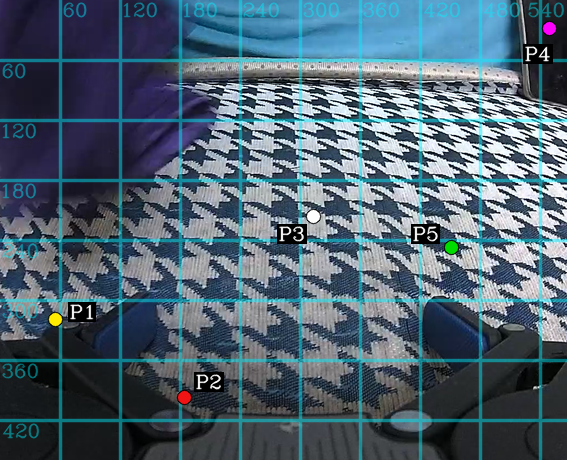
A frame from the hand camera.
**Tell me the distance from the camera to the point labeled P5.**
The camera is 17.8cm from the point labeled P5.

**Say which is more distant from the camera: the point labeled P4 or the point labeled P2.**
The point labeled P4.

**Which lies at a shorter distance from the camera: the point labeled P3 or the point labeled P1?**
I'd say the point labeled P1.

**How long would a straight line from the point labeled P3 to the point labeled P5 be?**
Close to 6.6cm.

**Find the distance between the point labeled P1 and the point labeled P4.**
Straight line: 45.0cm.

